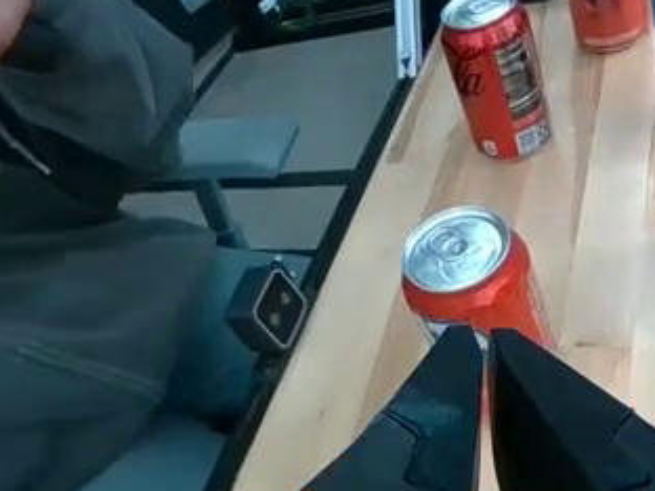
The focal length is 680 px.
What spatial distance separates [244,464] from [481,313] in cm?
21.1

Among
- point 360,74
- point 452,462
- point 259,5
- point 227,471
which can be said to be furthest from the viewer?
point 259,5

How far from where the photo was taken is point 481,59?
0.473 metres

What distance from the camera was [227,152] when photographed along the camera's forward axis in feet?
2.925

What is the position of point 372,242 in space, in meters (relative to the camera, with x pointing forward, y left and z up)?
(0.541, -0.037, 0.003)

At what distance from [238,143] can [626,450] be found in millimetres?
855

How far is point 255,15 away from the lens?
0.864 m

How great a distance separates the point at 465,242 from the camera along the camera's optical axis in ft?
1.065

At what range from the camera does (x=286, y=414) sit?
1.503 ft

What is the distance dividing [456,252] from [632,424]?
25.7cm

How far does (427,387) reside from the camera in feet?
0.265

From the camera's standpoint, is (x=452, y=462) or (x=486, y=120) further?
(x=486, y=120)

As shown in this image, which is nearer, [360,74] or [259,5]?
[360,74]

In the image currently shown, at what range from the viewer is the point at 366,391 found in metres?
0.441

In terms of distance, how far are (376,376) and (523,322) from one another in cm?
14.8

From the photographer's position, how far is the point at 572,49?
2.001ft

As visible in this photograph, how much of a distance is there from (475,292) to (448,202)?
23.7cm

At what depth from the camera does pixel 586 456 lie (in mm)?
62

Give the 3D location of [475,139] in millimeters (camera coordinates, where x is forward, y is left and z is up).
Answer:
(538, -120, 85)

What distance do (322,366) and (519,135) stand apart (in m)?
0.229

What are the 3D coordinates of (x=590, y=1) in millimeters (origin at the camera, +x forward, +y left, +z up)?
(554, -224, 209)

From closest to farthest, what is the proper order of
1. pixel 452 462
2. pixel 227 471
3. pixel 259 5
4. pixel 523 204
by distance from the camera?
pixel 452 462, pixel 227 471, pixel 523 204, pixel 259 5

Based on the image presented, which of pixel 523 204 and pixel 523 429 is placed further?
pixel 523 204
